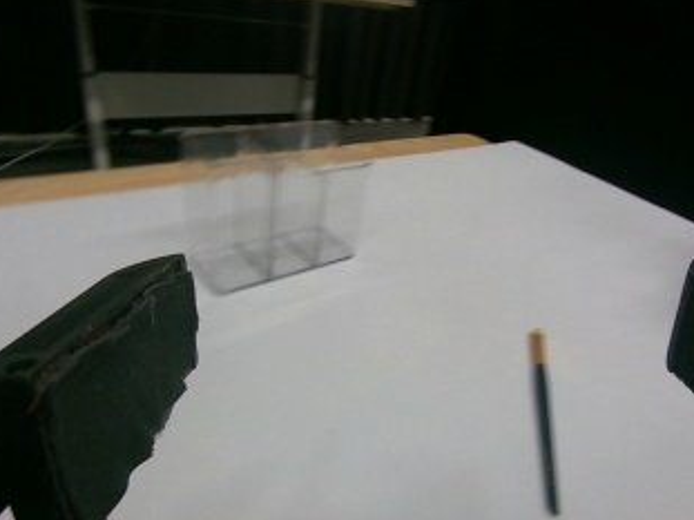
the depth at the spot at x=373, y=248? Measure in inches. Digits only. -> 17.4
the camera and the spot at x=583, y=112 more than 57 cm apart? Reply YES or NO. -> YES
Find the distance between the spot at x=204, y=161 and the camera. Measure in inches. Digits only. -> 12.6
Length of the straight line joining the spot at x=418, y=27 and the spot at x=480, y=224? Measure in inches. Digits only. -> 90.6
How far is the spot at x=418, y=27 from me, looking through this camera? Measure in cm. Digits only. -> 248.3
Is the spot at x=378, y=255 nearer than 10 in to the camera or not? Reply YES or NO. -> NO
